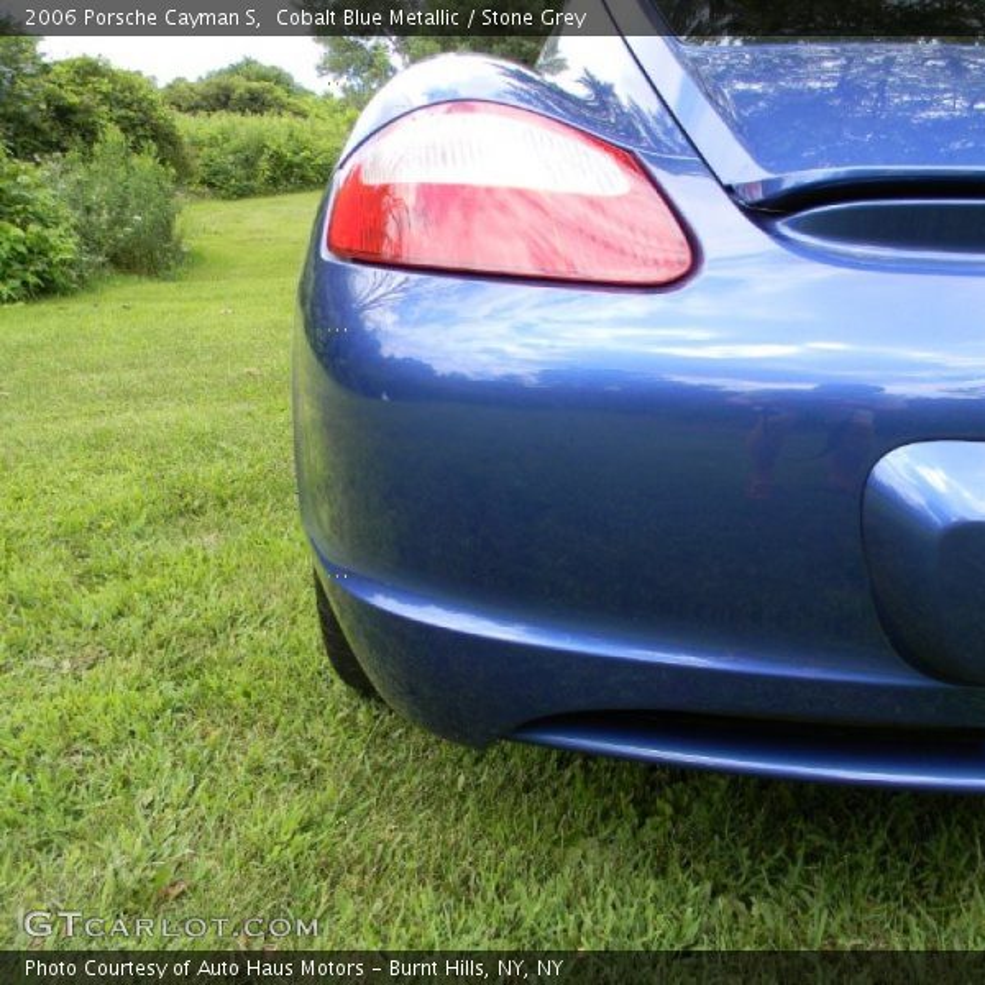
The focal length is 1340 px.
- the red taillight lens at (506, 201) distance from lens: 1051 millimetres
